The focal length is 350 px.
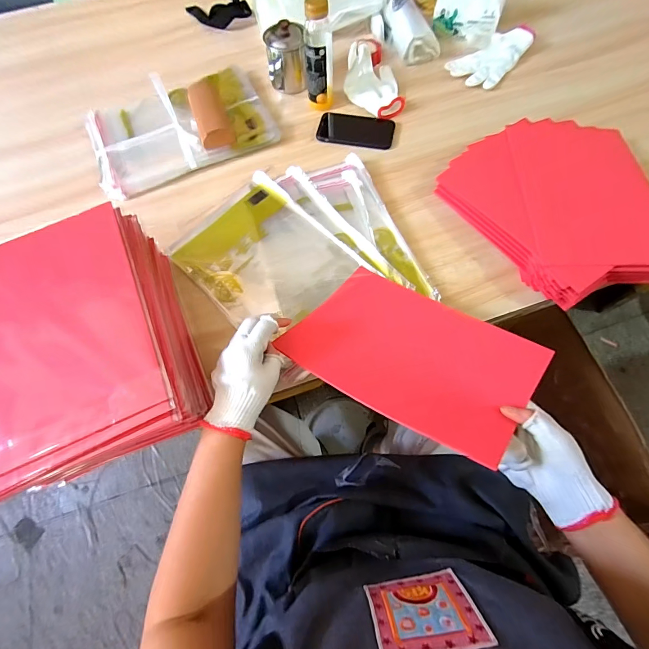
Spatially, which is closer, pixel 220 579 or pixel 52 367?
pixel 220 579

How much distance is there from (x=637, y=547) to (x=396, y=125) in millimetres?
723

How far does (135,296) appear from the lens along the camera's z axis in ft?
1.356

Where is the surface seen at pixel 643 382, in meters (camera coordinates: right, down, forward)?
(1.144, 0.209, 1.252)

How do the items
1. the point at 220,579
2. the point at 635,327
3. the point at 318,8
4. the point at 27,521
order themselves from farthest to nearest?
1. the point at 635,327
2. the point at 27,521
3. the point at 318,8
4. the point at 220,579

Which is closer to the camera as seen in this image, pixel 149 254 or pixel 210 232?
pixel 149 254

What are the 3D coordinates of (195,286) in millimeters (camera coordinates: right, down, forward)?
(-212, -63, 571)

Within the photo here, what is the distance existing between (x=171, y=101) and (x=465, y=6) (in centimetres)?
65.2

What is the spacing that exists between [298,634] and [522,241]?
1.824 feet

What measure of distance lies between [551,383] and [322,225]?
85.7 centimetres

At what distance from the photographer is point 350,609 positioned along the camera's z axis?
28.0cm

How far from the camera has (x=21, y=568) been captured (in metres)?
1.093

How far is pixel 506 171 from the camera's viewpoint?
0.575 metres

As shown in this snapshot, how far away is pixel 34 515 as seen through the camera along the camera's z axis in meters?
1.146

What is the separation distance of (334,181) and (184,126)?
0.338 m

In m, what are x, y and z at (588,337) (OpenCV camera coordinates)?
(0.989, 0.048, 1.307)

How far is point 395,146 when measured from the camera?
672mm

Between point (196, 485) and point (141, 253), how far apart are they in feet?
1.028

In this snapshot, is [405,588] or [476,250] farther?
[476,250]

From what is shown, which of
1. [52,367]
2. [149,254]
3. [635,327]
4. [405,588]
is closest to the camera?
[405,588]

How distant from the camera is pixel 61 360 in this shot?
393 millimetres

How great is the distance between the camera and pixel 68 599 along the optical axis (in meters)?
1.063

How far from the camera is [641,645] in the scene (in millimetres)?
329
